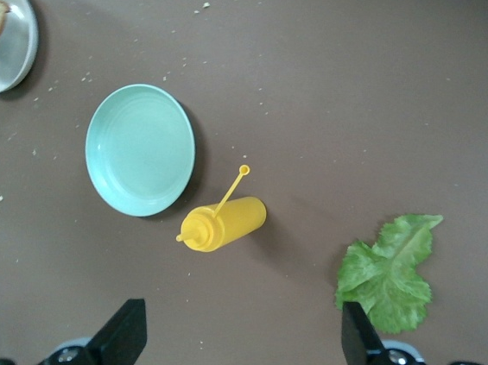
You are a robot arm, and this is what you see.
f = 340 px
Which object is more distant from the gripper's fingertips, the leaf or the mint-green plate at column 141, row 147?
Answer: The mint-green plate.
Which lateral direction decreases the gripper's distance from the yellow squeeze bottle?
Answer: Left.
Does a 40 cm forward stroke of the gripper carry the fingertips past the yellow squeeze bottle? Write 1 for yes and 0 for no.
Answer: 1
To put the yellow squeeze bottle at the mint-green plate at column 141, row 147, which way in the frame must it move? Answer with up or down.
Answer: Up.
